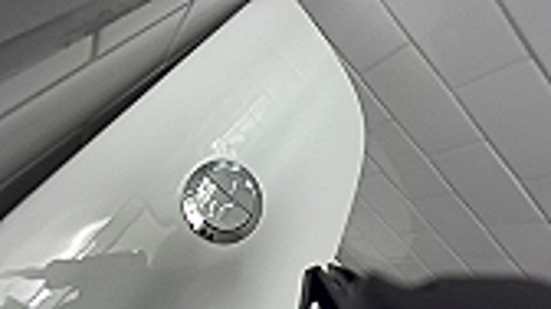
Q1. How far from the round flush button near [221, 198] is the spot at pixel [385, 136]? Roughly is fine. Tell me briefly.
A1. roughly 30 centimetres

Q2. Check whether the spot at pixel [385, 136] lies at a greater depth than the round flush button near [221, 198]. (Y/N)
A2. Y

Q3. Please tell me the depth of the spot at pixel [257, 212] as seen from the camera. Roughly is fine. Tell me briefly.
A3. Looks like 22 centimetres.

